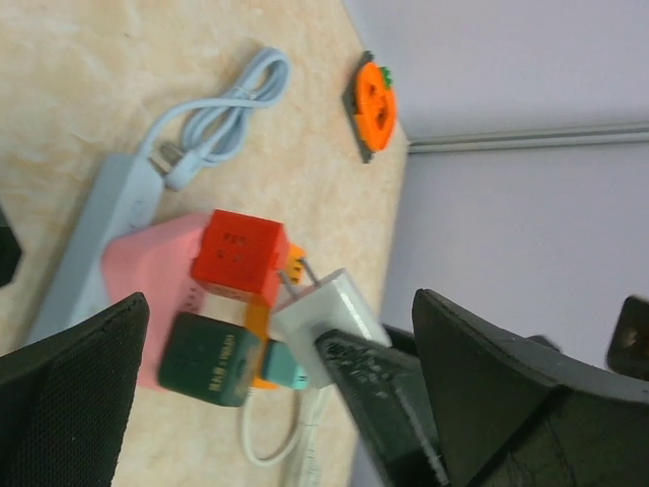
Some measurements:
If y increases upward from the bottom of the image, is the y of the dark green cube at (209,356) minus the y of the red socket cube at (239,256) negative or positive?
Negative.
A crop window is centered on the light blue power strip at (94,237). To re-center it on the red socket cube at (239,256), which way should it slide, left or right?
Right.
To touch the plug and then the pink power strip at (145,277), should the gripper travel to the left or right?
Left.
Pulled directly away from the camera, would the plug lead the way ahead of the red socket cube at (239,256)?
No.
After turning this image a quarter turn counterclockwise, is the plug above or below the dark green cube at (209,356)?
Above.
Would the plug need a longer hook than the red socket cube at (239,256) to pull it in to the camera?
No.
